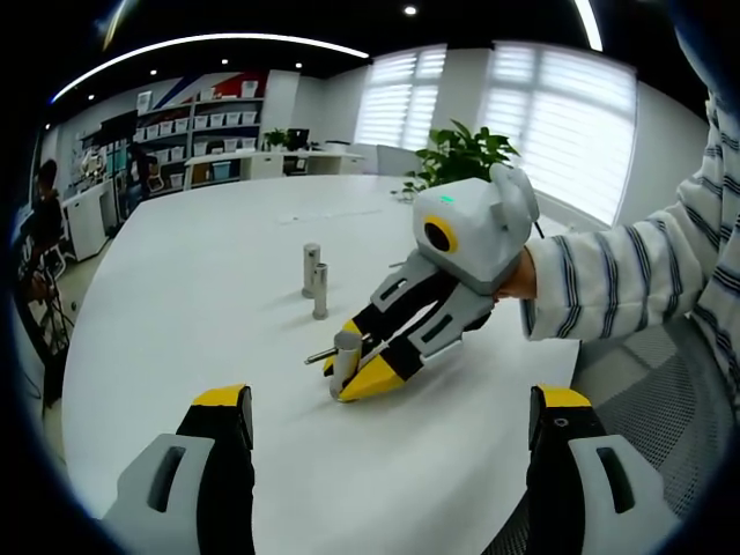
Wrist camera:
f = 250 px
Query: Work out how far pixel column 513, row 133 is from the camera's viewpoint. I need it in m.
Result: About 1.950 m
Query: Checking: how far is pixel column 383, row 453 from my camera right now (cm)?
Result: About 15.0 cm
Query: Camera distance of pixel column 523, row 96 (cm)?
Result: About 170.9 cm
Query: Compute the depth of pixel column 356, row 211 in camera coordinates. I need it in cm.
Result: About 62.9 cm
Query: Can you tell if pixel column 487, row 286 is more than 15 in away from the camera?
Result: No
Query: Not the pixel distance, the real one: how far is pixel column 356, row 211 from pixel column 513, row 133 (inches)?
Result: About 93.0 in
